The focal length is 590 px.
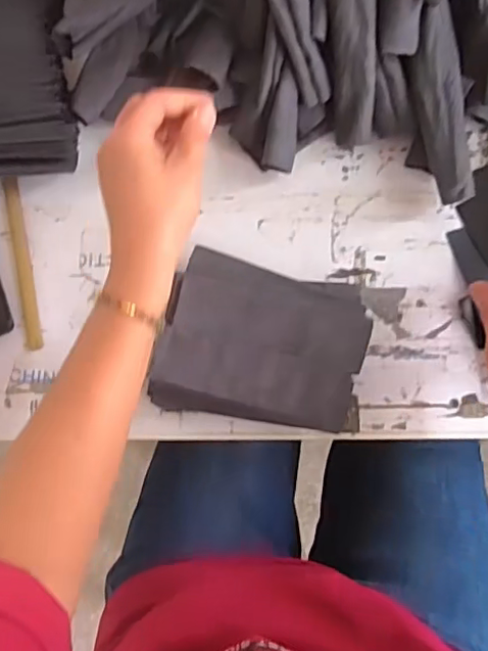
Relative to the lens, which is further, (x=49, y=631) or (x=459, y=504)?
(x=459, y=504)

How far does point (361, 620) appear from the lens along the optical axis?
0.433 m

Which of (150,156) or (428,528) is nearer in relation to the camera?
(150,156)

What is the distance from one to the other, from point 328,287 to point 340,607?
0.255m

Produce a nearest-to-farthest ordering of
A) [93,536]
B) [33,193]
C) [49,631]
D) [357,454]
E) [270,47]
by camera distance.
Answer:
[49,631] → [93,536] → [270,47] → [33,193] → [357,454]

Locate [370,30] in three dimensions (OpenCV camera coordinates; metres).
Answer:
(0.094, -0.226, 0.484)

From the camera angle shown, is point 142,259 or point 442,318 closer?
point 142,259

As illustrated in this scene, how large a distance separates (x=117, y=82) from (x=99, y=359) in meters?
0.285

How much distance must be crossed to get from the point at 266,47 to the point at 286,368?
0.257m

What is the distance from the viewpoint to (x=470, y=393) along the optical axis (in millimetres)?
510

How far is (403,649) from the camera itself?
400 mm

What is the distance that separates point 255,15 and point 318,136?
4.33 inches

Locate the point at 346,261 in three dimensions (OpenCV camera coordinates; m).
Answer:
(0.086, -0.055, 0.530)

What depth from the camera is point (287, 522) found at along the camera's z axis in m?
0.614

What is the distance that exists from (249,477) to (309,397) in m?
0.159

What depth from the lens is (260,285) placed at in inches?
19.60

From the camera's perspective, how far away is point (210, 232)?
0.531m

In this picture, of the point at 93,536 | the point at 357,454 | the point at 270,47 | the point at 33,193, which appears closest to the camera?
the point at 93,536

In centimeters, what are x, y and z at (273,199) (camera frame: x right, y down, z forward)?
(2.4, -11.1, 54.0)

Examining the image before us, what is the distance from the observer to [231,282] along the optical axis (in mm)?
492

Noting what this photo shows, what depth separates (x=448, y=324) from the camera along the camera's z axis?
1.706 feet

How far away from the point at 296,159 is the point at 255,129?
0.049 metres

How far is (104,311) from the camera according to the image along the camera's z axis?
0.376 metres
